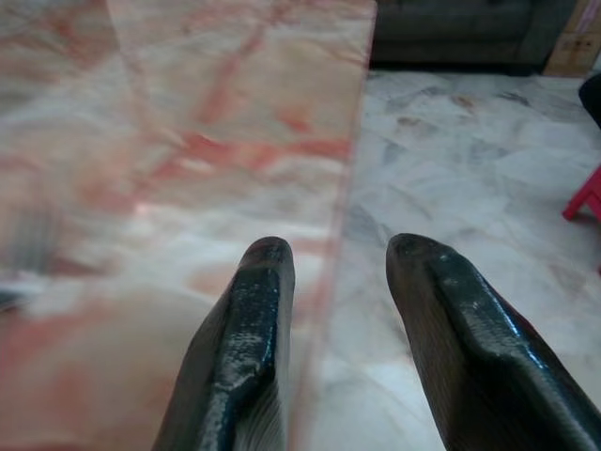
Identify whichever of the point at (x=266, y=23) and the point at (x=189, y=162) lies farther from the camera. Answer in a sentence.
=> My answer is the point at (x=266, y=23).
Please verify whether the lens is less than 7cm from the point at (x=75, y=410). (yes/no)
=> no
depth check: the point at (x=583, y=309) vs the point at (x=96, y=289), which is farther
Answer in a sentence.
=> The point at (x=583, y=309) is deeper.
Is the point at (x=208, y=218) more distant from the camera than 30cm? (yes/no)
=> no
Is the point at (x=379, y=386) less than 40cm from the camera? (yes/no)
=> no
